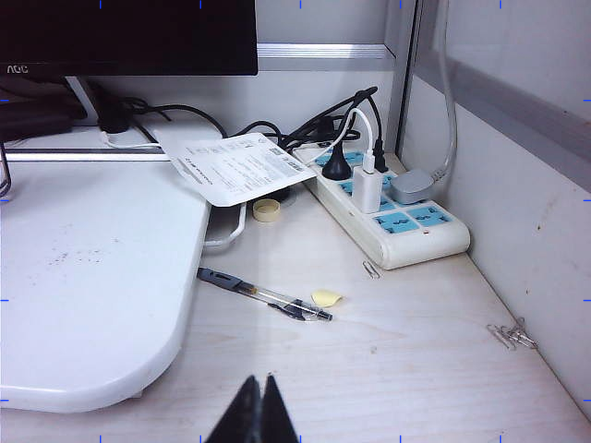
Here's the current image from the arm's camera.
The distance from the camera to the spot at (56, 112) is 55 centimeters.
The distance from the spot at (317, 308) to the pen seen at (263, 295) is 5 centimeters.
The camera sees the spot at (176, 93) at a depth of 60 centimeters.
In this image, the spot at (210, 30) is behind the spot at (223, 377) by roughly 17 centimeters.
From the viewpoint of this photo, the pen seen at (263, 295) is 38 centimeters away.
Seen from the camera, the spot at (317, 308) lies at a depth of 36 centimeters.
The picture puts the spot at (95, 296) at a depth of 28 centimeters.
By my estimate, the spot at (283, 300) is 37 centimeters from the camera.
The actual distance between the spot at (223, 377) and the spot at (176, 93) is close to 44 centimeters.
